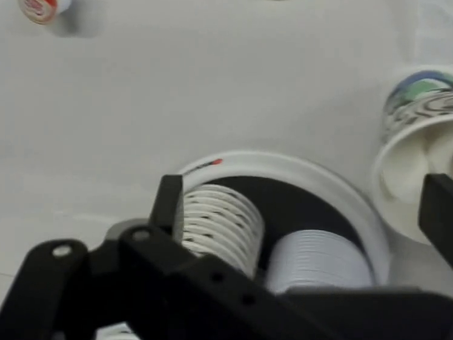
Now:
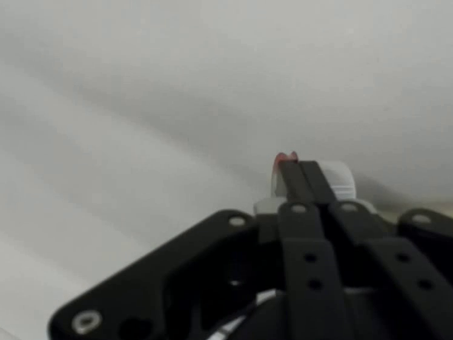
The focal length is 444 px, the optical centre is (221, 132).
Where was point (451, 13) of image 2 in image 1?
out of view
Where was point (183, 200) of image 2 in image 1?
[172, 23]
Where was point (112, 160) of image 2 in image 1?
[107, 21]
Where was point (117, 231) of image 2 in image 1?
[137, 95]
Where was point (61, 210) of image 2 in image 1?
[89, 104]
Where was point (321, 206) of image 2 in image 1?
on the gripper
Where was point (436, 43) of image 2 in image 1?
out of view
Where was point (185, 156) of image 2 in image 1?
out of view
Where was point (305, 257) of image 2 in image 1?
on the gripper
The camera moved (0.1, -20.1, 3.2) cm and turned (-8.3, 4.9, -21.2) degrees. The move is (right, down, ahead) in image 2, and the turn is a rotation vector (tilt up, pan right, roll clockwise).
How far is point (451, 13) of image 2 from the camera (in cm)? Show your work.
Same point in image 1: out of view, so can't triangulate
Depth by eye: about 19.4 cm
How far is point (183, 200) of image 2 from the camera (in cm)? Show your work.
Same point in image 1: (172, 23)
Lens distortion: small
Corrected for the turn = (172, 23) rotated by (8.3, -4.9, 21.2) degrees = (188, -67)
Shift in y = -67 - 200 = -267 px
Pixels from centre = -67 - 132 = -199 px
Depth = (focal length * move down - pixels from centre * move ahead) / shift = (444 * (-20.1) - (-199) * 3.2) / (-267) = (-8924.4 - (-636.8)) / (-267) = -8287.6 / (-267) = 31.0 cm
